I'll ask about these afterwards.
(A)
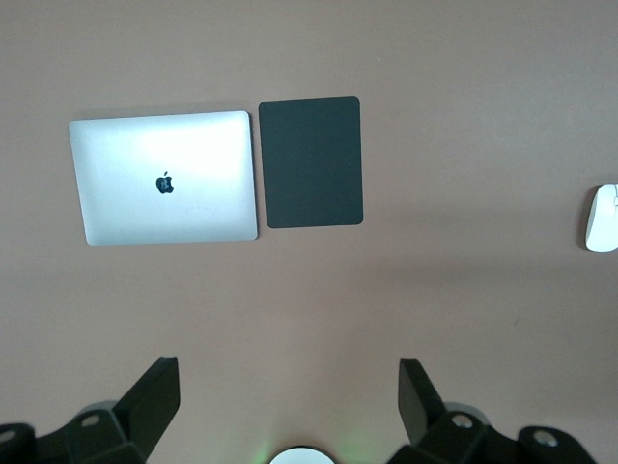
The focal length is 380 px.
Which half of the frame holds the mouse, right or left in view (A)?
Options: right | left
right
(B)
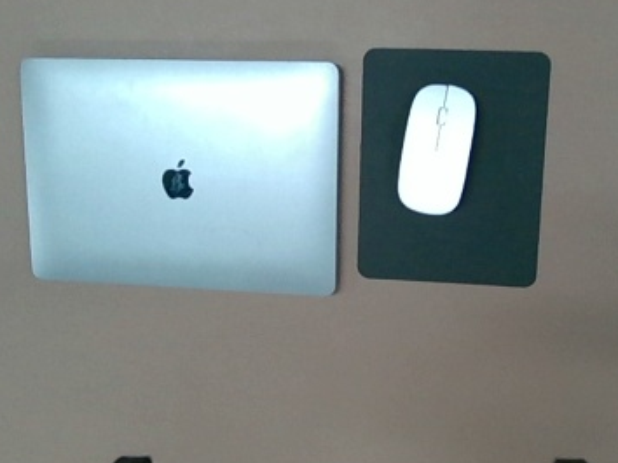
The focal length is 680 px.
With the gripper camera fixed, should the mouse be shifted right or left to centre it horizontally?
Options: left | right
left
